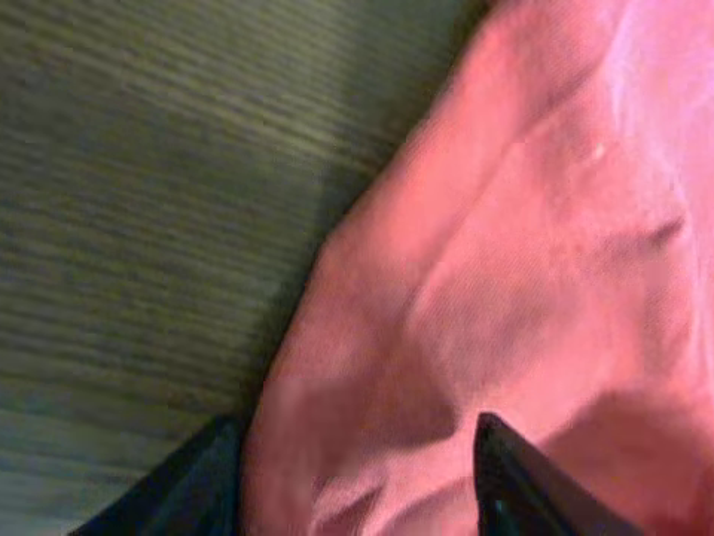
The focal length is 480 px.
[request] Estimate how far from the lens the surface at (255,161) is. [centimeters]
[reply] Its depth is about 10.6cm.
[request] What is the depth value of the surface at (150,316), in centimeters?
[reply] The depth is 9.9cm.
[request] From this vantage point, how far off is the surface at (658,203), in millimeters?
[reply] Looks like 129mm.
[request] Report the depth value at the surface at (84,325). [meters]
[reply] 0.095m, roughly.
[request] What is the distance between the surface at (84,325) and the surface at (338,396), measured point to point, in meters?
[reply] It's about 0.053m.
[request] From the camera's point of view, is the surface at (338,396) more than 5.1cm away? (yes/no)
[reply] Yes
